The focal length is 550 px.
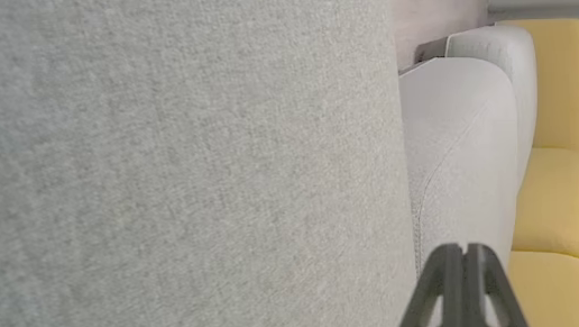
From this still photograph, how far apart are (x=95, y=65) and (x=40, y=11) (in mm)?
17

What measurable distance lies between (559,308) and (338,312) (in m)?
1.27

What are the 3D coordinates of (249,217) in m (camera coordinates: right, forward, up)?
(-0.013, 0.205, -0.019)

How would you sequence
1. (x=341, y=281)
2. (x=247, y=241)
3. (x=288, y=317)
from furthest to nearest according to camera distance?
(x=341, y=281)
(x=288, y=317)
(x=247, y=241)

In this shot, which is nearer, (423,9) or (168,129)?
(168,129)

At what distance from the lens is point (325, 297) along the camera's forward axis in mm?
255

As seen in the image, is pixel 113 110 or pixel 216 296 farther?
pixel 216 296

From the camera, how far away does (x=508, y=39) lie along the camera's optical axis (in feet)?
5.96

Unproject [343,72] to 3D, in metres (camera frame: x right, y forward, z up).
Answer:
(0.028, 0.289, 0.046)

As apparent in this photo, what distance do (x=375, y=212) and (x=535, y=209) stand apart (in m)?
1.80

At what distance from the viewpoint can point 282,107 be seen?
229mm

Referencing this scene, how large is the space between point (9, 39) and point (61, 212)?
0.04 meters

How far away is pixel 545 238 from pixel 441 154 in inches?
45.73

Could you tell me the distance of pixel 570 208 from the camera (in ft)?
6.17

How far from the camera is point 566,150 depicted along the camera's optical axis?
8.565 ft

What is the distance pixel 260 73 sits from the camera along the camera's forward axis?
218mm

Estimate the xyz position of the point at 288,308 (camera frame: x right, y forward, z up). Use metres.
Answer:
(-0.001, 0.226, -0.058)

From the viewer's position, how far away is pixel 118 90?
0.16 metres

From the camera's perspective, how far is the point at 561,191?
2045mm

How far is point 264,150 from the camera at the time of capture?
0.712ft

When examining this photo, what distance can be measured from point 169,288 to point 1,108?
64 millimetres

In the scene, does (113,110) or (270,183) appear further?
(270,183)

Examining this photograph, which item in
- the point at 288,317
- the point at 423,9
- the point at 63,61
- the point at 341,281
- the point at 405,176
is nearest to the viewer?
the point at 63,61
